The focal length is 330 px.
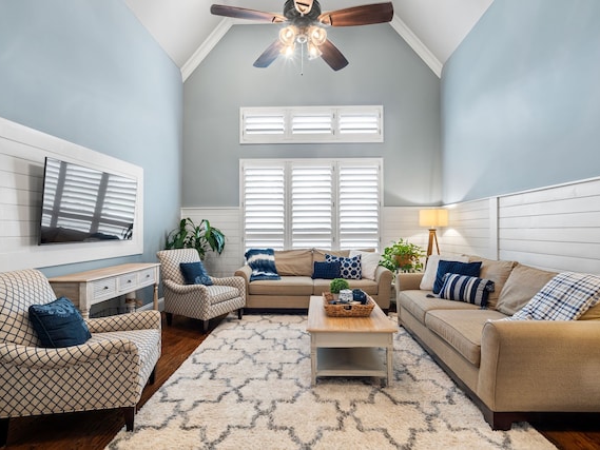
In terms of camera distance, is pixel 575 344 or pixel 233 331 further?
pixel 233 331

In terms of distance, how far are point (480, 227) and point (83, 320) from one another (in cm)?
402

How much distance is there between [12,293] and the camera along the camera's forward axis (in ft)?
6.36

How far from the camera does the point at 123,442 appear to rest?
1.84 meters

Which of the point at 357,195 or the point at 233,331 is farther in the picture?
the point at 357,195

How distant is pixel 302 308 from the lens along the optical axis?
4.40 metres

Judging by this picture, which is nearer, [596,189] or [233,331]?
[596,189]

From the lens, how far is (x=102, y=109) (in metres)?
3.52

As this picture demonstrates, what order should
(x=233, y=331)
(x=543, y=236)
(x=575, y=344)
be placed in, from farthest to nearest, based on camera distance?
1. (x=233, y=331)
2. (x=543, y=236)
3. (x=575, y=344)

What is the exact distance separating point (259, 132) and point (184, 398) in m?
4.20

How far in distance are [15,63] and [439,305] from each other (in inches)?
155

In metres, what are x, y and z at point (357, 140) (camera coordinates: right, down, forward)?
(0.95, -1.37, 5.38)

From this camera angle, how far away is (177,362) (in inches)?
116

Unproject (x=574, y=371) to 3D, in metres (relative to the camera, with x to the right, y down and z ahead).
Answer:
(1.52, 0.81, 1.79)

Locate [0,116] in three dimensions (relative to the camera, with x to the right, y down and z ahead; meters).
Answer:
(-2.09, -0.76, 2.40)

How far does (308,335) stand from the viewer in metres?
3.59

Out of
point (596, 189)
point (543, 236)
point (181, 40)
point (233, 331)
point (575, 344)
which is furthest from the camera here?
point (181, 40)

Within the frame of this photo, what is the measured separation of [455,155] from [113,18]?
458 centimetres

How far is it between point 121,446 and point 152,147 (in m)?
3.71

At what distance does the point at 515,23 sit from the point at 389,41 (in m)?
2.41

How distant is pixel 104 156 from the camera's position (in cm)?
351

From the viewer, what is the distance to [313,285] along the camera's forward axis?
14.5 feet

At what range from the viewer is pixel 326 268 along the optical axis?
479 cm
